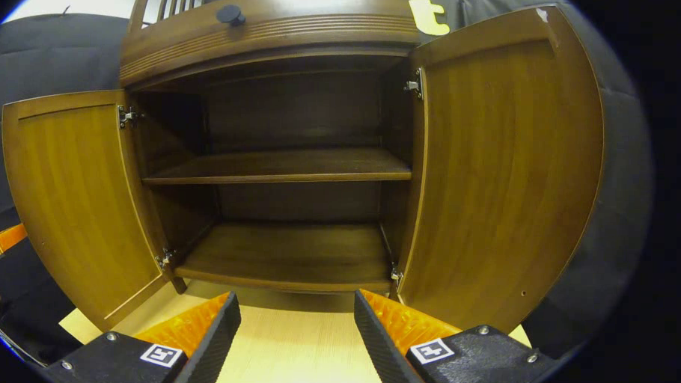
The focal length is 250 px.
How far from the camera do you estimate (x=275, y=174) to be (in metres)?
0.364

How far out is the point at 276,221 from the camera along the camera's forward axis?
732mm

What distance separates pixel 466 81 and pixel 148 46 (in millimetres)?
504

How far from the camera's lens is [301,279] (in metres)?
0.487

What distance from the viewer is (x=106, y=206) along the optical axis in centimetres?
26.8

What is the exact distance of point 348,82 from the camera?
0.572 meters

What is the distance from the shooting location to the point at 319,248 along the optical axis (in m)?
0.602

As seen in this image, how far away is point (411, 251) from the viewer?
1.310 ft

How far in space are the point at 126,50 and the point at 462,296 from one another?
71.4 cm

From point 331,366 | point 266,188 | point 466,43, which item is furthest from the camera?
point 266,188

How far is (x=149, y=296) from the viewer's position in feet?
1.169

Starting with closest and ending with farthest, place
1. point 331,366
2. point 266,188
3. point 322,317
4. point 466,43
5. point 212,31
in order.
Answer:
point 466,43 → point 212,31 → point 331,366 → point 322,317 → point 266,188

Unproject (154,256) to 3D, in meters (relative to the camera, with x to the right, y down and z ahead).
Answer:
(-0.406, 0.171, 0.397)

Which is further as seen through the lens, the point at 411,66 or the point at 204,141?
the point at 204,141

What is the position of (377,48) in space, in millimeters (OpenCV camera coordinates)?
(64, -229, 286)

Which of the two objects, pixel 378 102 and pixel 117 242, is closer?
pixel 117 242

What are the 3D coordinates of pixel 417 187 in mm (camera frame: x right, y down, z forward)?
(124, -7, 366)

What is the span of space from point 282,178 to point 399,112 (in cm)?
26.4

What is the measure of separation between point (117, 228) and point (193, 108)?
0.410 meters

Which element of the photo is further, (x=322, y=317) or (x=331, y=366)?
(x=322, y=317)

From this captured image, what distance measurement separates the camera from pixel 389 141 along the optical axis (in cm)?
53.4

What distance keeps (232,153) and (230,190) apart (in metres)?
0.168

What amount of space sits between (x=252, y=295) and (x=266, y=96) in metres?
0.607
